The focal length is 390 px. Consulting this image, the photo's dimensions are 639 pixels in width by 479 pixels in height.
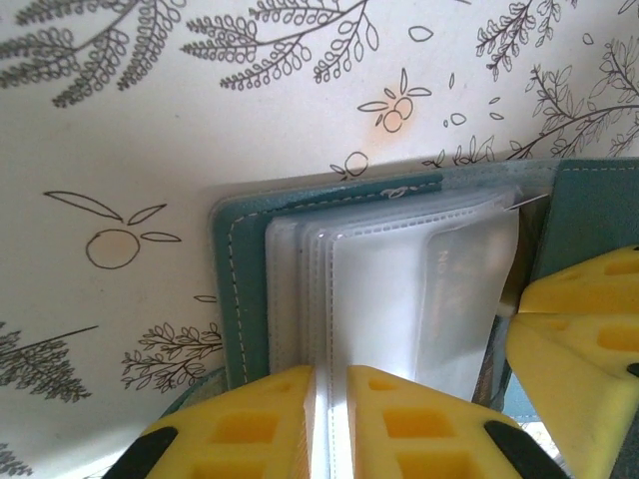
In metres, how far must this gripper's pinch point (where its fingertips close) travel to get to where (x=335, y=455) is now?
0.030

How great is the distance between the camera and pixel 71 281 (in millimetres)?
69

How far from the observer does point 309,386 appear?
0.081m

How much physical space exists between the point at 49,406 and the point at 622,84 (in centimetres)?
17.9

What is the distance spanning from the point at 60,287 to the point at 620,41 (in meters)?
0.159

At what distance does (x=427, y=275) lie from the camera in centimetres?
9.6

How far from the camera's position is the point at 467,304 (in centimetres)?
10.8

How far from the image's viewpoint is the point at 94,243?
0.224ft

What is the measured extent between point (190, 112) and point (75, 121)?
0.018m

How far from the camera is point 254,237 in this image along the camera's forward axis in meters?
0.079

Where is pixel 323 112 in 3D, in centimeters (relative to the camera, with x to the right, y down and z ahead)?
(0.0, -2.6, 7.9)

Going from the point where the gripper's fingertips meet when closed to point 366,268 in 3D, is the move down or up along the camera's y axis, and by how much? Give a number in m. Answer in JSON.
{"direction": "up", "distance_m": 0.028}

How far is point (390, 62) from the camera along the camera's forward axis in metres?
0.082

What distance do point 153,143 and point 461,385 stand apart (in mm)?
111

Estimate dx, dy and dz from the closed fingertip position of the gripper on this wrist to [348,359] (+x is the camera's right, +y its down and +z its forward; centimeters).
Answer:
(0.4, -0.5, 0.0)

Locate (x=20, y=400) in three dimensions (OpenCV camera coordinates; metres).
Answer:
(-0.057, 0.030, 0.072)

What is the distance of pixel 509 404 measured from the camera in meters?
0.139

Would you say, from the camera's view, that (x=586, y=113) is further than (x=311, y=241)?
Yes

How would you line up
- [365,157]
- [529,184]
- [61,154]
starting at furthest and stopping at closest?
[529,184], [365,157], [61,154]

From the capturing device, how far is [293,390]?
7.7cm

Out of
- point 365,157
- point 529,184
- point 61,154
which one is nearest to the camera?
point 61,154

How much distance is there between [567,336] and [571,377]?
0.033 ft

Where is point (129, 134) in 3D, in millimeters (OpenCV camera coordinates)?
(-32, -18, 64)

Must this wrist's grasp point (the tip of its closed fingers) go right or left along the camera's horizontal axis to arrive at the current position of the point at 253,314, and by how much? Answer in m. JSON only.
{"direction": "left", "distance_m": 0.017}

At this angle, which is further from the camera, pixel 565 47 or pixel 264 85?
pixel 565 47

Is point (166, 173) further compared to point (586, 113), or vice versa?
point (586, 113)
